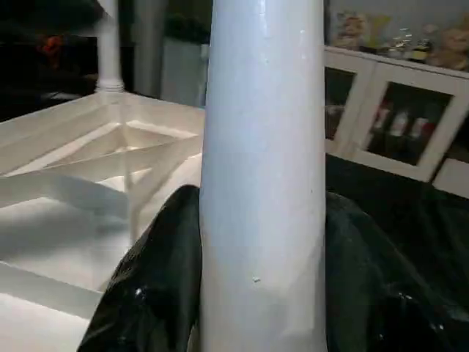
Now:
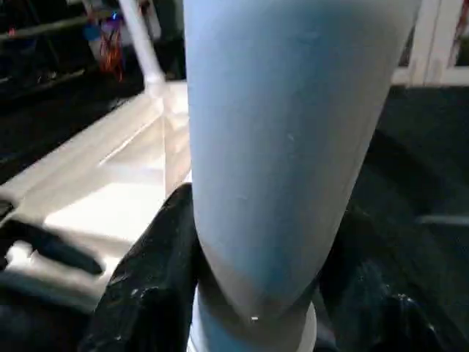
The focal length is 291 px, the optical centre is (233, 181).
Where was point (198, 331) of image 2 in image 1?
out of view
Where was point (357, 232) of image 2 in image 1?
on the gripper
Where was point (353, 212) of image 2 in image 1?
on the gripper
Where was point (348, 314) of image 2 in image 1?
on the gripper
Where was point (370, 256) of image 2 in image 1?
on the gripper
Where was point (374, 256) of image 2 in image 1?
on the gripper
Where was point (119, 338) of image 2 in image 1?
on the gripper
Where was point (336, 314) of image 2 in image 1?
on the gripper
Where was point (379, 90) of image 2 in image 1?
on the gripper
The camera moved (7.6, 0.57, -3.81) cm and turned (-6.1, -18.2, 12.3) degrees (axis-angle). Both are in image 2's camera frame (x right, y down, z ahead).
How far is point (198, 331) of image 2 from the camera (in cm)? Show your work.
Same point in image 1: out of view, so can't triangulate
Depth by eye ≈ 8.8 cm
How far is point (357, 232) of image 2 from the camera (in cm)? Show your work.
Same point in image 1: it moves with the camera, so can't triangulate
Depth by eye ≈ 7.0 cm
